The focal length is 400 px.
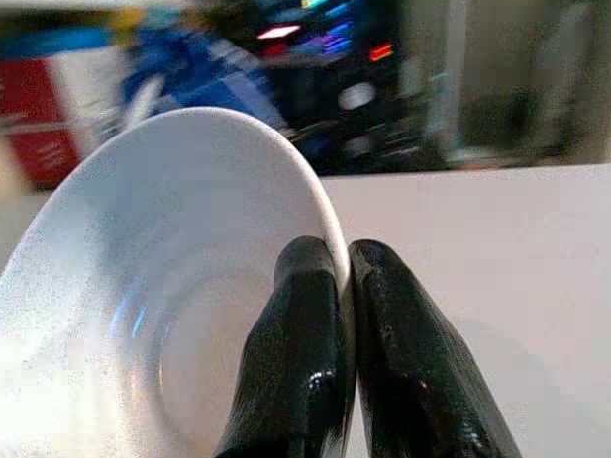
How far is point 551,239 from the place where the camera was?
1.140 feet

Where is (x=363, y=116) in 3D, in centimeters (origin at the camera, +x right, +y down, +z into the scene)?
(12.3, -23.8, 84.1)

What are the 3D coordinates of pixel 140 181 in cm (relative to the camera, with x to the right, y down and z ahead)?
(-6.3, -1.8, 15.1)

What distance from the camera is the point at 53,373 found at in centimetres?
15.2

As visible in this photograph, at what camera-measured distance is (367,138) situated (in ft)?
2.79

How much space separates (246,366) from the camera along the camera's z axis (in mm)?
63

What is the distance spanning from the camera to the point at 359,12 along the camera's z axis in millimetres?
948

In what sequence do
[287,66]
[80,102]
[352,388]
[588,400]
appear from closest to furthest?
[352,388], [588,400], [80,102], [287,66]

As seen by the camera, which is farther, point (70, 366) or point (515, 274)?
point (515, 274)

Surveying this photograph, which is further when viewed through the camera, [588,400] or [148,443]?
[588,400]

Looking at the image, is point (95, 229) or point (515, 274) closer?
point (95, 229)

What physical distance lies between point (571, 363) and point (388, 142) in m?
0.66

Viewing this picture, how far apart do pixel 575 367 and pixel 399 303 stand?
0.22 meters

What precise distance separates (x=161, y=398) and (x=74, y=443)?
0.03m

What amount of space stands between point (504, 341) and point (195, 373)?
0.19 metres

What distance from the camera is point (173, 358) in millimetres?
156

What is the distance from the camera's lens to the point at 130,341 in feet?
0.53

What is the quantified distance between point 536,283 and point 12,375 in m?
0.32

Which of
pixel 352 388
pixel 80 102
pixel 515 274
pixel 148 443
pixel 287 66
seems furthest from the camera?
pixel 287 66

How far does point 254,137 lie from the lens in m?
0.12

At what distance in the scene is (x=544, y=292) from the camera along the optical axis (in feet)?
0.94

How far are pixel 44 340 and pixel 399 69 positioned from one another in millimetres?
917

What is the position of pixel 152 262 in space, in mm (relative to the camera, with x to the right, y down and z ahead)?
(-62, 14, 164)
